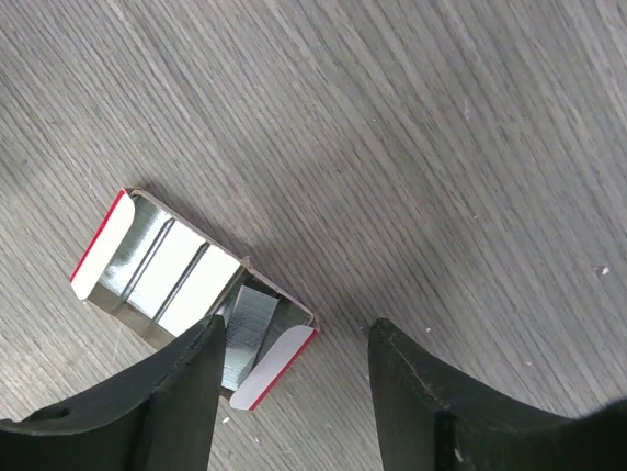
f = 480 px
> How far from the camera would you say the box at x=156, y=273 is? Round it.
Depth: 15 cm.
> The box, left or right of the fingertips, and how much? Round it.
Estimate: 4 cm to the left.
